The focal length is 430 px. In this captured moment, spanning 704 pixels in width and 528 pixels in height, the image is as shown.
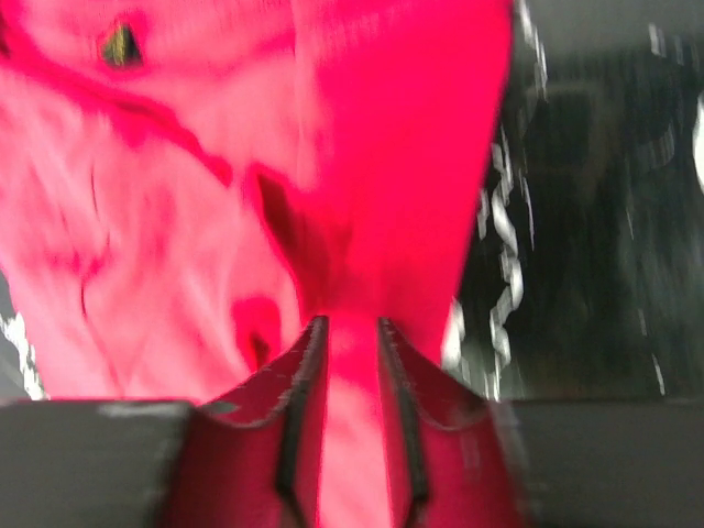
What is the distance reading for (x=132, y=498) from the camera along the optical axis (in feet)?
0.098

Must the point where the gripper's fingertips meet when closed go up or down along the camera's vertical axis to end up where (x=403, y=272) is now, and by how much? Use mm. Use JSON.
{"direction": "up", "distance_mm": 18}

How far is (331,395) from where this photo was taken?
0.165 meters

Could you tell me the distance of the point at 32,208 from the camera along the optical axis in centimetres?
19.9

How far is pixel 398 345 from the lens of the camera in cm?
11.4

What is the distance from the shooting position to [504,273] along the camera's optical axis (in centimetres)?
13.5

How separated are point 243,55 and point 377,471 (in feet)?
0.524

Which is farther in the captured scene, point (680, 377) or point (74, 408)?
point (680, 377)

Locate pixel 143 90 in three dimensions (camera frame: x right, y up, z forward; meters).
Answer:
(-0.082, 0.068, 0.164)

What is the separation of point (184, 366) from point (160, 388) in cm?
2.1

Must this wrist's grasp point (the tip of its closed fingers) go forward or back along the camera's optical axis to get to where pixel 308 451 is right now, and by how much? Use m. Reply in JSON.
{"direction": "back", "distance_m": 0.054}

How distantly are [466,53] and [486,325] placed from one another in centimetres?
8.3

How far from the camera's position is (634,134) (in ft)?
0.367

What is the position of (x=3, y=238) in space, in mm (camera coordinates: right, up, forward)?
(-172, 15, 208)

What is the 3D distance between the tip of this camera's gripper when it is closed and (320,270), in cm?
2.2

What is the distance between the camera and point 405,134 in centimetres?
13.0

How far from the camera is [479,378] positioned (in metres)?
0.148

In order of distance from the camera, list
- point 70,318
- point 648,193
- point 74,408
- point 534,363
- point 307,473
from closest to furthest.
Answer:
point 74,408 → point 307,473 → point 648,193 → point 534,363 → point 70,318

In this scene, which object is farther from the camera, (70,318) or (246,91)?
(70,318)

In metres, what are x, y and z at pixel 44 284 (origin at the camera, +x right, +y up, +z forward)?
(-0.151, -0.008, 0.206)

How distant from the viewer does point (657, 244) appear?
0.384 ft

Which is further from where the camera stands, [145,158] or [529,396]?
[145,158]

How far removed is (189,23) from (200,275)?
0.091 meters

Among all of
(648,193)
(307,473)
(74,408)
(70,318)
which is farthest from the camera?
(70,318)

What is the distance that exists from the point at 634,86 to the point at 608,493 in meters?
0.114

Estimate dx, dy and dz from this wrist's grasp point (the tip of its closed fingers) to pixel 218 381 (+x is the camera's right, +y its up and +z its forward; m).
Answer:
(-0.058, -0.029, 0.036)
